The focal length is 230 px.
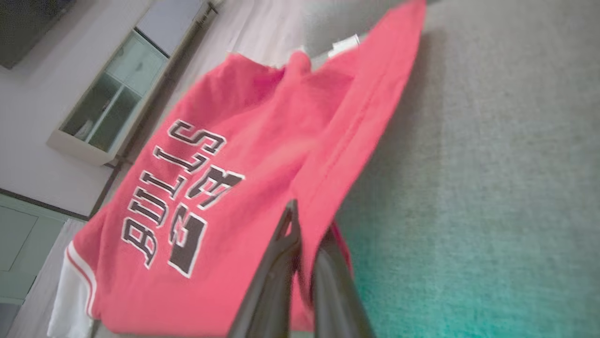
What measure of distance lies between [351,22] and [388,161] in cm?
34.2

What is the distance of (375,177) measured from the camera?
0.123 metres

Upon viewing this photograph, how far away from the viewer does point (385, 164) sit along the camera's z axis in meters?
0.123

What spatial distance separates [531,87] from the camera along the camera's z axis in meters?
0.099

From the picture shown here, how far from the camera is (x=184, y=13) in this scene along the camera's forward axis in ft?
6.988

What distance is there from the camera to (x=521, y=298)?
0.239ft

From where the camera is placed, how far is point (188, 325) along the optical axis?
15.0 centimetres

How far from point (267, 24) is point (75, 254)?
5.307 feet

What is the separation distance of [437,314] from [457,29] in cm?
16.6

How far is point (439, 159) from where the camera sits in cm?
10.8

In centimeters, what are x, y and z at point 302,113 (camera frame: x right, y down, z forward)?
(0.2, -5.5, 17.2)

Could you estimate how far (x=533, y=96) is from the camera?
97 mm

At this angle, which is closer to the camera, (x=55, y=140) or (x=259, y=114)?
(x=259, y=114)

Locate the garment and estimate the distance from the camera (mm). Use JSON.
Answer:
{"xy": [262, 141], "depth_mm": 187}

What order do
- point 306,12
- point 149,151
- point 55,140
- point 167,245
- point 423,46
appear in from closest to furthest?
point 423,46 < point 167,245 < point 149,151 < point 306,12 < point 55,140

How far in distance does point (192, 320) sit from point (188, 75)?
7.525ft

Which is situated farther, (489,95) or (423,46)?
(423,46)

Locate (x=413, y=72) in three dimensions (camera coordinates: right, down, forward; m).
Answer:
(0.070, -0.071, 0.142)
